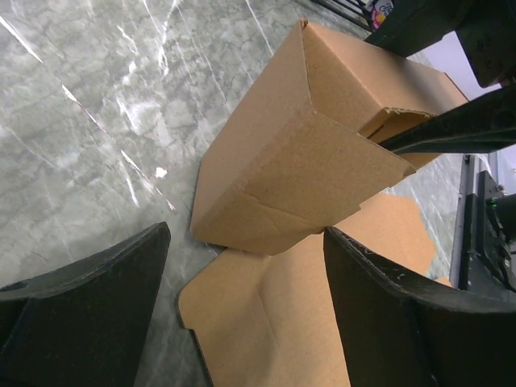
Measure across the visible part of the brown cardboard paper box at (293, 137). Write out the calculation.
Actual size ≈ 7.2 cm
Edges: (241, 102), (376, 193)
Apparent size = √((376 - 241)² + (193 - 102)²) = 163 px
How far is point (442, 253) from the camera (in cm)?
32.9
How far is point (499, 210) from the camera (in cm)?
42.2
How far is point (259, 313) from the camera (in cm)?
17.0
